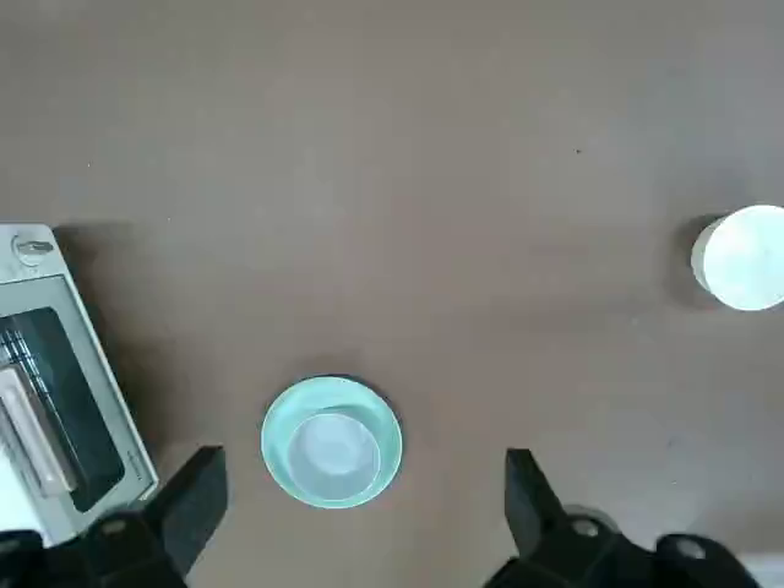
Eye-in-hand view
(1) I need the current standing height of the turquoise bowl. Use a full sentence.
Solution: In this pose, the height of the turquoise bowl is 0.6 in.
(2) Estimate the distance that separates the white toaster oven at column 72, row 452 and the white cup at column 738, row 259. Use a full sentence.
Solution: The real-world distance between the white toaster oven at column 72, row 452 and the white cup at column 738, row 259 is approximately 30.8 in.
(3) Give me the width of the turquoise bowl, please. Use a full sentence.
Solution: The real-world width of the turquoise bowl is close to 7.4 in.
